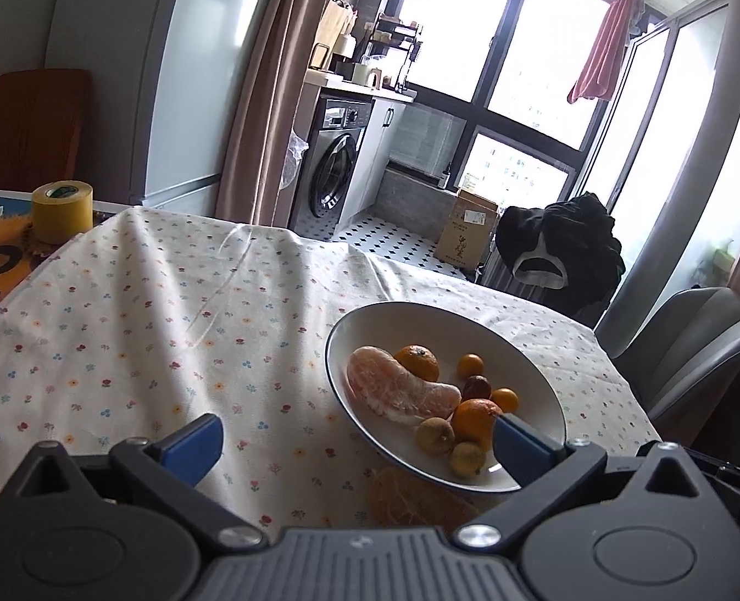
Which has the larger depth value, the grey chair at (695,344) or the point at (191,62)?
The grey chair at (695,344)
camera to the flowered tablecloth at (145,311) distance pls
~30.8 cm
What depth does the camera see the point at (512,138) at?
~255.5 cm
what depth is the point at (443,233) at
~257.4 cm
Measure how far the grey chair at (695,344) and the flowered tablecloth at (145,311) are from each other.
~131.3 cm
